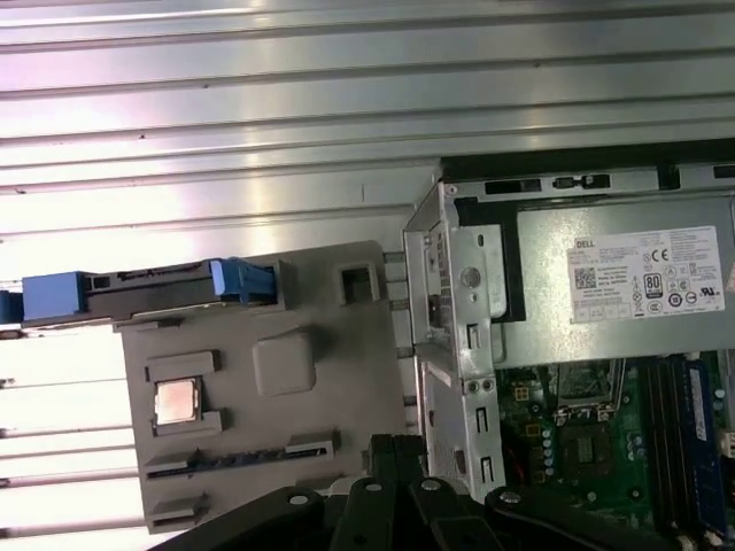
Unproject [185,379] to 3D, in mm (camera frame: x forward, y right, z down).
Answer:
(361, -143, 79)

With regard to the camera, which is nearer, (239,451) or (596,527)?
(596,527)

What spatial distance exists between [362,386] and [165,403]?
155mm

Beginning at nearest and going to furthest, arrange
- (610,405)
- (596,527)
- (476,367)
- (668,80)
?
1. (596,527)
2. (476,367)
3. (610,405)
4. (668,80)

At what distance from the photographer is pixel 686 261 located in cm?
22.4

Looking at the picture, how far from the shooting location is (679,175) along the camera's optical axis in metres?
0.22

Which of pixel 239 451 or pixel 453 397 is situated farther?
pixel 239 451

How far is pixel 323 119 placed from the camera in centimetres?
38.5

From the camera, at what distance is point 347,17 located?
390 mm

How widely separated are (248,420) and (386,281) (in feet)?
0.52

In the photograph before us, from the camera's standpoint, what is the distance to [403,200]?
15.10 inches

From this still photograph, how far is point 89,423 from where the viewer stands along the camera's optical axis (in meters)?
0.37

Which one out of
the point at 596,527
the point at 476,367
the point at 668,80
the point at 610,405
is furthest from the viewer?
the point at 668,80

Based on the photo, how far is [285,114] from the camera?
38.5 cm

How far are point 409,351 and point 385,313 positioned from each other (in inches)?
1.48

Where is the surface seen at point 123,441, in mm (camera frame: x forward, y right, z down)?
(370, -198, 132)

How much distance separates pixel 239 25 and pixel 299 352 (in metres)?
0.31

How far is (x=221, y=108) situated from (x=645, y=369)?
0.41 metres

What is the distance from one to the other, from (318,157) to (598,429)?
1.040 ft

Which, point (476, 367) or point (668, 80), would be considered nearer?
point (476, 367)

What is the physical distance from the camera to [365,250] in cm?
37.5

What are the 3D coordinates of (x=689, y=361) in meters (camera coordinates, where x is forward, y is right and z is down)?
(0.349, 0.251, 0.062)

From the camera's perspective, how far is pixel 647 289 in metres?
0.22
